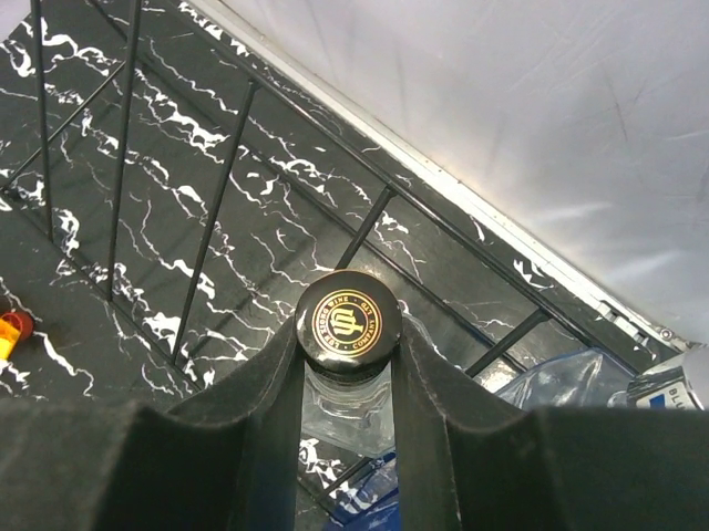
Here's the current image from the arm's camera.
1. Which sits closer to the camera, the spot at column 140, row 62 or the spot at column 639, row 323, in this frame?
the spot at column 639, row 323
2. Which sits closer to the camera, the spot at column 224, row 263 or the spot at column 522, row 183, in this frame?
the spot at column 522, row 183
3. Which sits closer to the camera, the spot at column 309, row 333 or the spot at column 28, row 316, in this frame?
the spot at column 309, row 333
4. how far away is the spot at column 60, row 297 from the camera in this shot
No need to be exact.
415 mm
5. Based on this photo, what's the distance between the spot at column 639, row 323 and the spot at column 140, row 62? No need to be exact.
551 mm
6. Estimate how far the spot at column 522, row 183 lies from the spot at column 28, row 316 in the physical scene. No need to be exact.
461 mm
